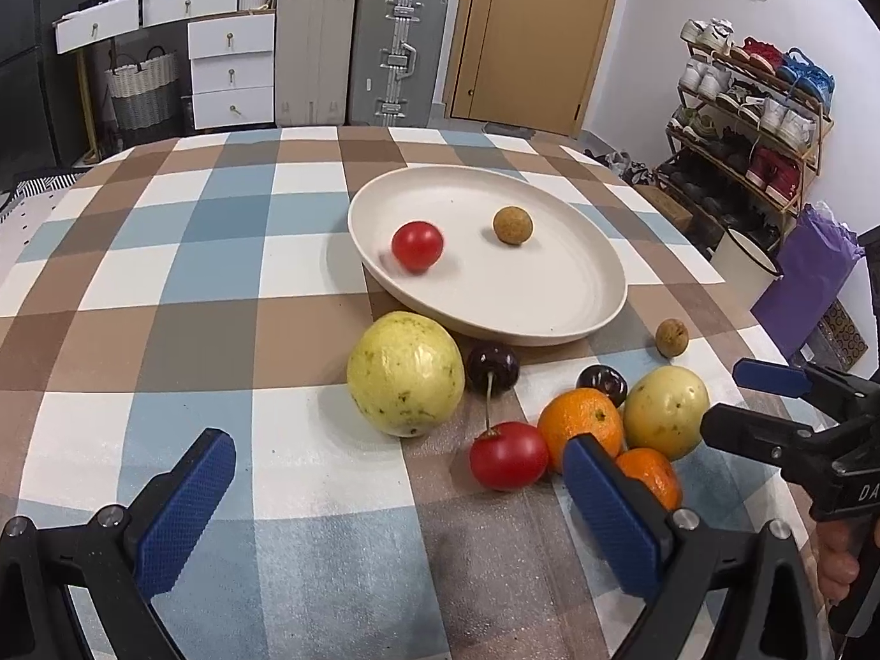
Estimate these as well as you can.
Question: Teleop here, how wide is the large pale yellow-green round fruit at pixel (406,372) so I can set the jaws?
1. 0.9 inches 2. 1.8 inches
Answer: 2

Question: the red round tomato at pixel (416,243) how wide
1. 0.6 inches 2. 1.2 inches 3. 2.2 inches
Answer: 2

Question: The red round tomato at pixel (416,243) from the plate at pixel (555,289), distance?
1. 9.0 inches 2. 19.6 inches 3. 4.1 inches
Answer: 3

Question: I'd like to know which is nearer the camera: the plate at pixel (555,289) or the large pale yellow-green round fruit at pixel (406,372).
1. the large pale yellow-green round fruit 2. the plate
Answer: 1

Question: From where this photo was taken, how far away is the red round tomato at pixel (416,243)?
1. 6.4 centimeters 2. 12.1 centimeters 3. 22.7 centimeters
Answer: 3

